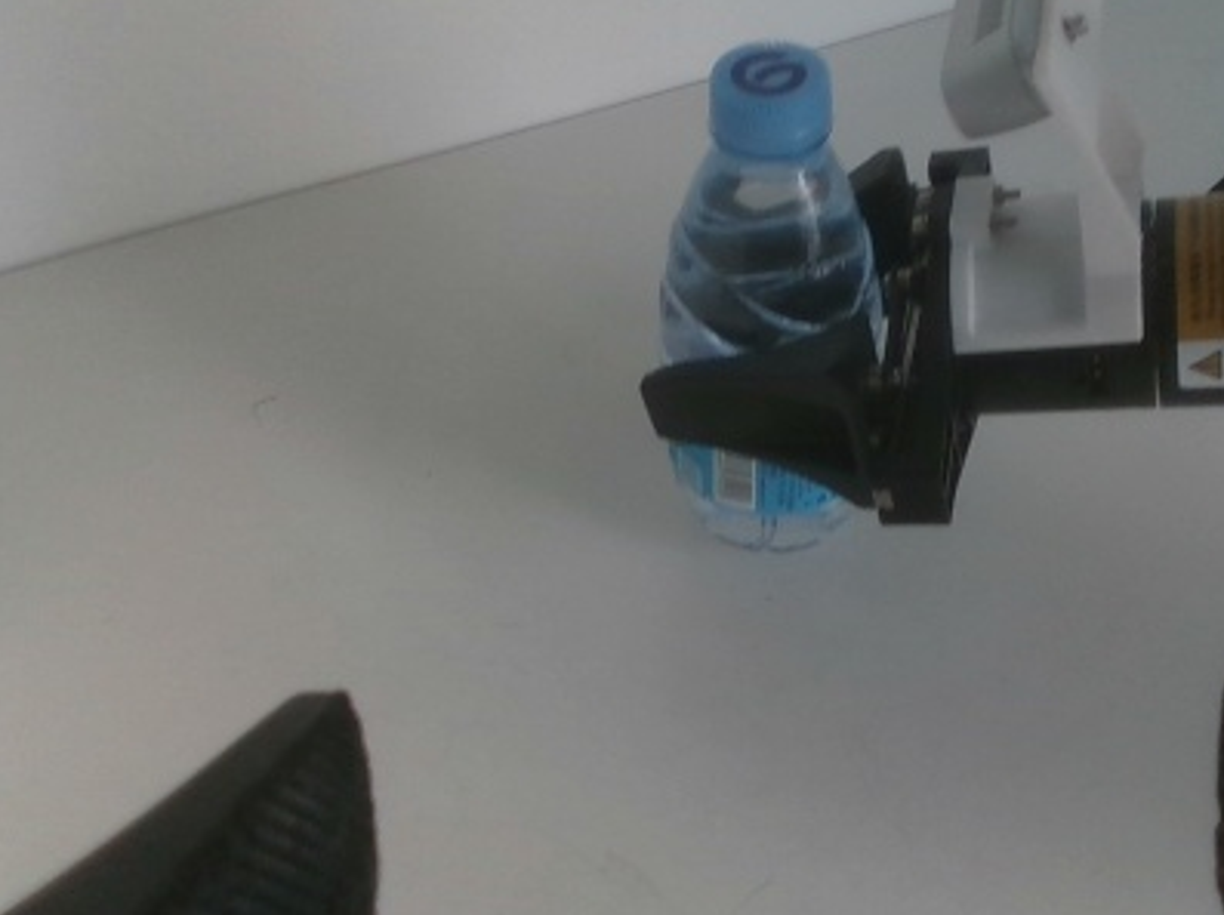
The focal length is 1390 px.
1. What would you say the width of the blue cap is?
Probably around 3.1 centimetres.
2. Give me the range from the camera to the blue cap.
The depth is 35.3 centimetres.
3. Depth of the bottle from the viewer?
That's 37.0 centimetres.
